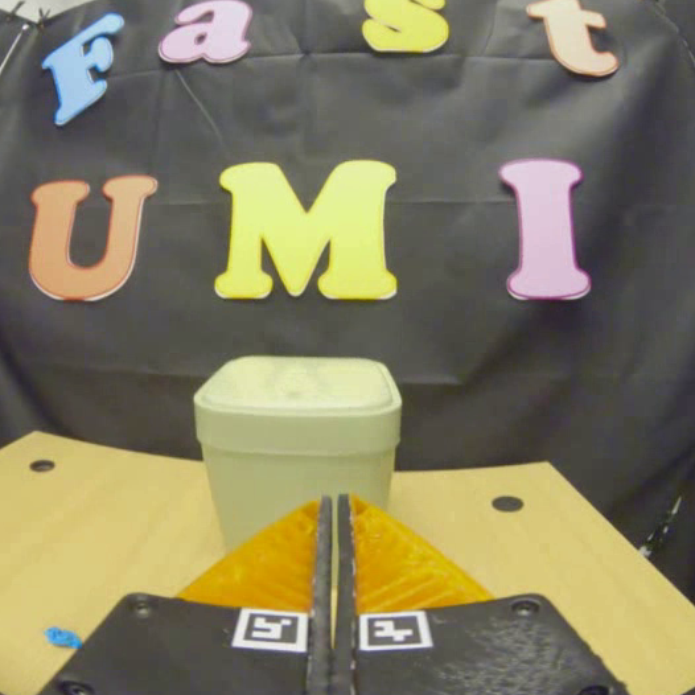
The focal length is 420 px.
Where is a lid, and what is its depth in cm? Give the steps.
Location: (297, 386)
Edge pixels: (194, 402), (399, 408)
Span in the image = √((399 − 194)² + (408 − 402)²) = 205 px
Real span ≈ 19.0 cm
Depth = focal length × real span / span in the image = 420 × 19.0 / 205 = 38.9 cm
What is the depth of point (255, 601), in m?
0.08
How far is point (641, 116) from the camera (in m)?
0.61
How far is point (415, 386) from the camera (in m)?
0.76
